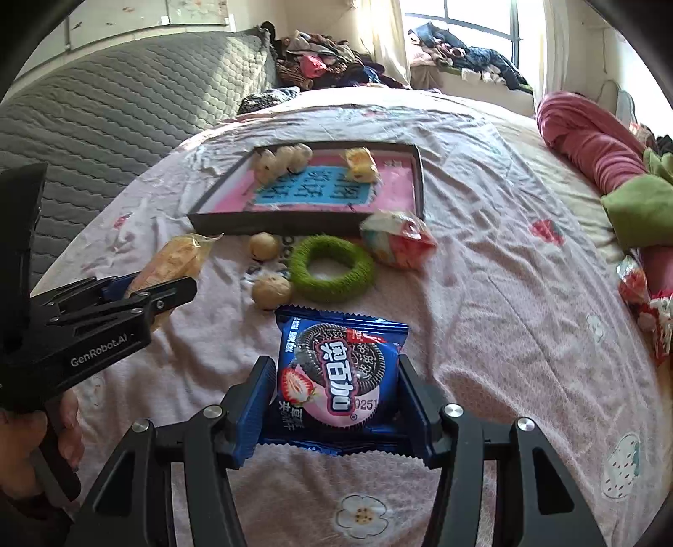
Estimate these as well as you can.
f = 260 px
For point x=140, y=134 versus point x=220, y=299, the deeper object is point x=140, y=134.
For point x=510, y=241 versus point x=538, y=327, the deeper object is point x=510, y=241.
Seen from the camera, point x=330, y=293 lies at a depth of 199 millimetres.
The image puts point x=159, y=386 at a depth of 169 millimetres.
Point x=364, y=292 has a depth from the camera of 212 millimetres.
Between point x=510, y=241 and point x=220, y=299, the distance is 321 millimetres.
